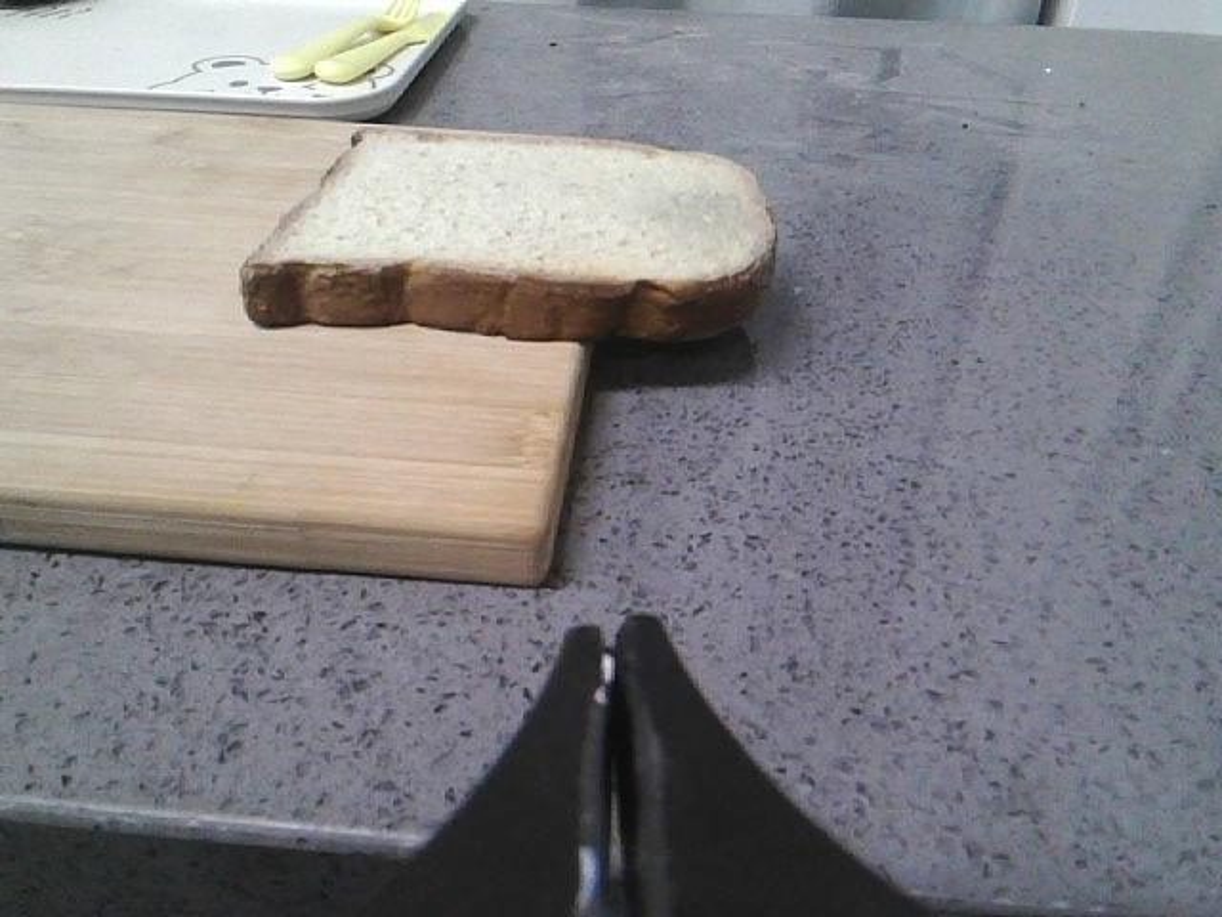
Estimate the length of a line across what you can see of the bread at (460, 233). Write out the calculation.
Actual span ~ 13.6 cm
Edge pixels: (278, 223), (774, 251)
Span in pixels = sqrt((774 - 278)**2 + (251 - 223)**2) = 497 px
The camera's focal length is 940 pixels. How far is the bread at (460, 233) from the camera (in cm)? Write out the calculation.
Depth = focal length * actual span / span in pixels = 940 * 13.6 / 497 = 25.7 cm
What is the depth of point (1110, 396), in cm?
26.4
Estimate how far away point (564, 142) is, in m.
0.32
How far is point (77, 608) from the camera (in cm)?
18.7
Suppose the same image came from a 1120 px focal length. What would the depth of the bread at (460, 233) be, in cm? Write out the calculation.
Depth = focal length * actual span / span in pixels = 1120 * 13.6 / 497 = 30.6 cm
